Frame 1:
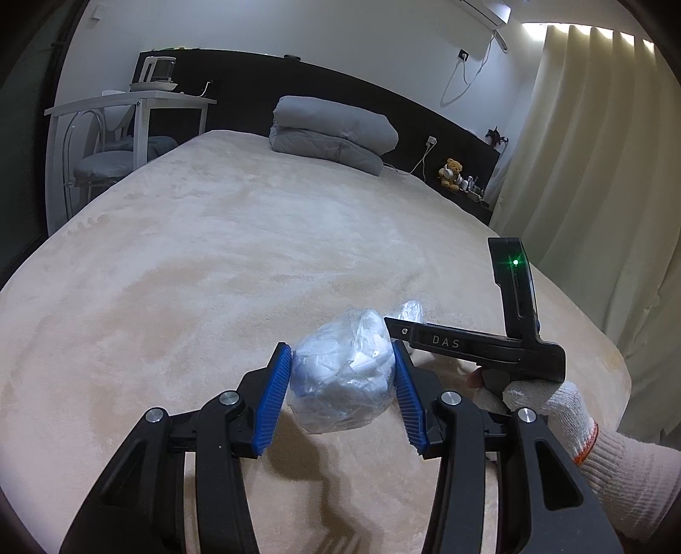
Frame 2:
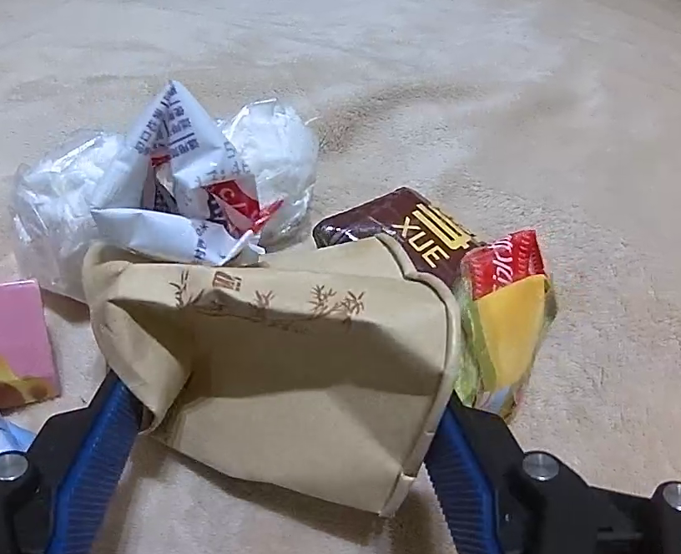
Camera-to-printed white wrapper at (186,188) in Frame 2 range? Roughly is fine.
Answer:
108 mm
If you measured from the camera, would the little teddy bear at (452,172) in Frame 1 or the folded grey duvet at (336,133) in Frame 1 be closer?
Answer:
The folded grey duvet
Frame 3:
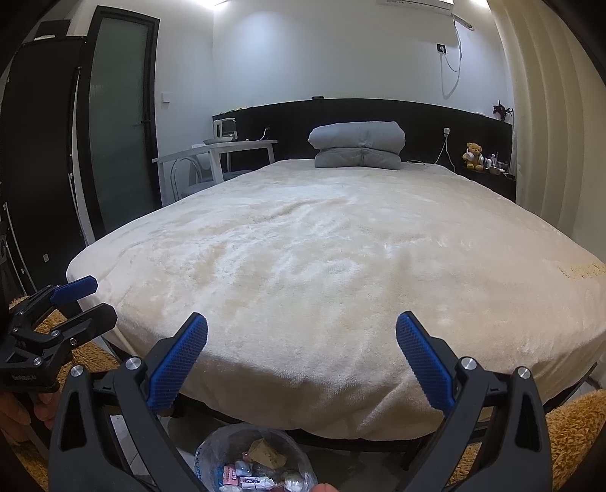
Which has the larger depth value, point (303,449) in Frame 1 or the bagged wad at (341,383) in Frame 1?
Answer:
Point (303,449) in Frame 1
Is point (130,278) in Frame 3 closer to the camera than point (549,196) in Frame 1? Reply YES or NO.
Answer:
YES
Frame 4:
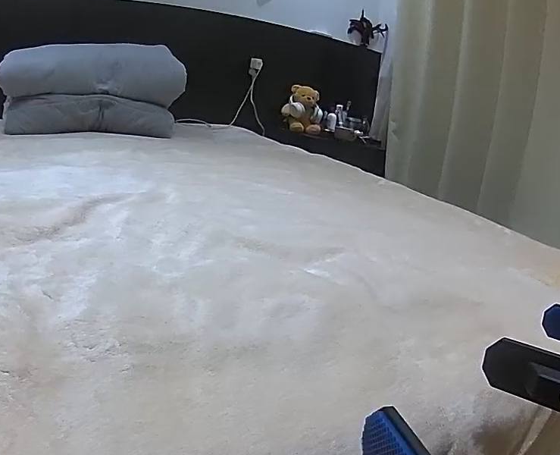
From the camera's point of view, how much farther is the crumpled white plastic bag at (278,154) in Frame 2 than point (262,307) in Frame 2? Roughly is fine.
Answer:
84 mm
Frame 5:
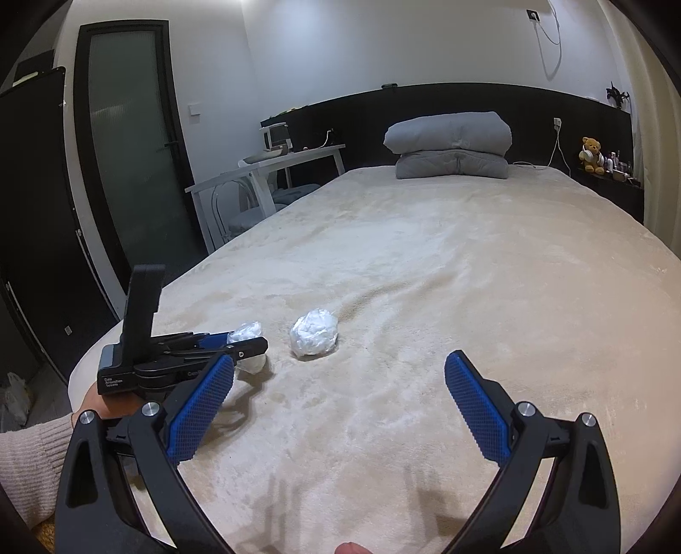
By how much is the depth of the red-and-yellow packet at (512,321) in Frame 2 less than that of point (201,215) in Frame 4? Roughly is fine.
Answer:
457 mm
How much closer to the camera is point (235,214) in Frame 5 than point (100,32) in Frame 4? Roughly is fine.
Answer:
285 mm
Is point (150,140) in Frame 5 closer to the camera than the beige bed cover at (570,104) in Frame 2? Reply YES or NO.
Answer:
NO
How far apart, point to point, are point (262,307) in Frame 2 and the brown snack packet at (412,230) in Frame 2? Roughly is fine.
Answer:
93 mm
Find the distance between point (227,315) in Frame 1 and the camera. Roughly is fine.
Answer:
225 mm
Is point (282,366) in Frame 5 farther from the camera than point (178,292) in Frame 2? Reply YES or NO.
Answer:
YES
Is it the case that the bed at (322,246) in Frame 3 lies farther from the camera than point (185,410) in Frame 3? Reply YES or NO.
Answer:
NO
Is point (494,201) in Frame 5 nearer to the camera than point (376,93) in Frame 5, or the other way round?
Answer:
Point (494,201) in Frame 5
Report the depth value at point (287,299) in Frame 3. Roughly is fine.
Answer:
287 mm
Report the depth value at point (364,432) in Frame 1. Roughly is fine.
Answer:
176 mm
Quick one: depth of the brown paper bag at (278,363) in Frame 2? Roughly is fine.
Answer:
105 mm
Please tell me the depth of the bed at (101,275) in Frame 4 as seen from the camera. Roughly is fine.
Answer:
381 mm
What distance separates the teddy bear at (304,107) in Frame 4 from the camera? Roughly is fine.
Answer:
2346 mm
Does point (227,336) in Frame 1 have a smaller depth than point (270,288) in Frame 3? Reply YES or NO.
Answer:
YES
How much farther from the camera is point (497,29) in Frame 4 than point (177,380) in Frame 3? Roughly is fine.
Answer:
1659 mm
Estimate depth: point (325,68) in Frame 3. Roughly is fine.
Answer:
1653 mm
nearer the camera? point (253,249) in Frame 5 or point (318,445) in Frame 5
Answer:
Point (318,445) in Frame 5
